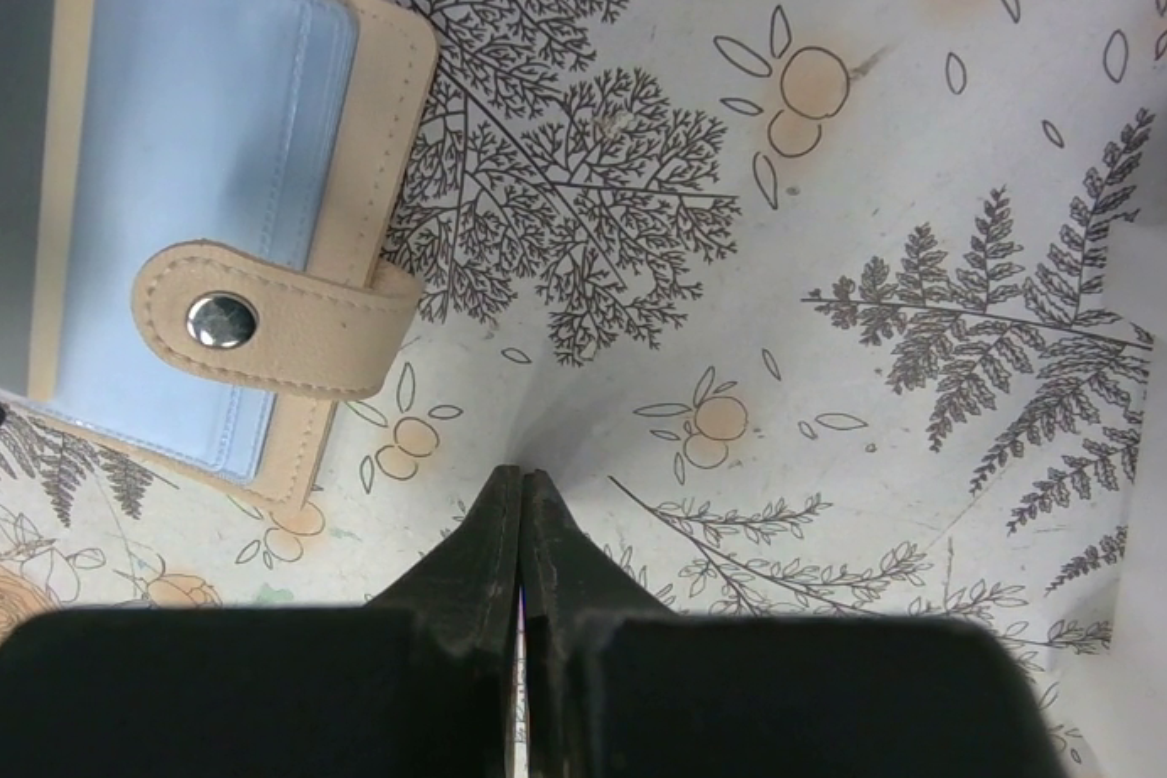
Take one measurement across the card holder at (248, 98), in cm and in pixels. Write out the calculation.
Actual span ~ 6.8 cm
Edges: (42, 156), (419, 286)
Span in the image = sqrt((419 - 42)**2 + (286 - 156)**2) = 399 px
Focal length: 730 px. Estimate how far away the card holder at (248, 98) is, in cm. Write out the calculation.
Distance = focal length * actual span / span in the image = 730 * 6.8 / 399 = 12.4 cm
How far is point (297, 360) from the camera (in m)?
0.11
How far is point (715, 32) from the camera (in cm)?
11.1
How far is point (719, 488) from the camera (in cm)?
14.7
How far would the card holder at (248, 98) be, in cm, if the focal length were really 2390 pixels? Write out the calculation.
Distance = focal length * actual span / span in the image = 2390 * 6.8 / 399 = 40.7 cm
